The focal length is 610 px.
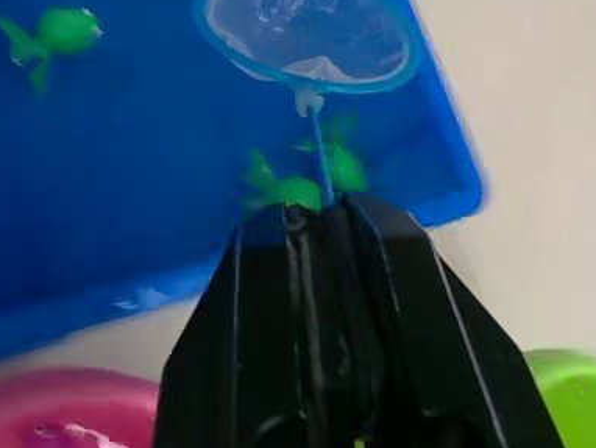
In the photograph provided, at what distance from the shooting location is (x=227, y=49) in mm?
206

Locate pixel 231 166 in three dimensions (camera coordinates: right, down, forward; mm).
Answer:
(-26, -23, 240)

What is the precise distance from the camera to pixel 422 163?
0.811 feet

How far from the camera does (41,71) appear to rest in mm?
213

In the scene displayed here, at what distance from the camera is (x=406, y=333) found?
0.063 metres

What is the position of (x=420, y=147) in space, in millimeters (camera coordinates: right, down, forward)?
(49, -31, 247)

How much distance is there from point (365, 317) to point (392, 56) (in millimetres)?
157

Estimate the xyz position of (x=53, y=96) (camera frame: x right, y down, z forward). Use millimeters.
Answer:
(-88, -46, 213)

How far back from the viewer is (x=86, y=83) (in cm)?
22.0

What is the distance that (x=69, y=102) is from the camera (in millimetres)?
215

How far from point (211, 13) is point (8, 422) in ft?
0.473

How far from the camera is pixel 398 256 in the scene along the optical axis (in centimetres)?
7.2

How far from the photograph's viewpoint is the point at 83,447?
180 mm

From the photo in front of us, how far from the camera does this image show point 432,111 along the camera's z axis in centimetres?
24.1

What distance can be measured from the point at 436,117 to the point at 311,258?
0.593 ft
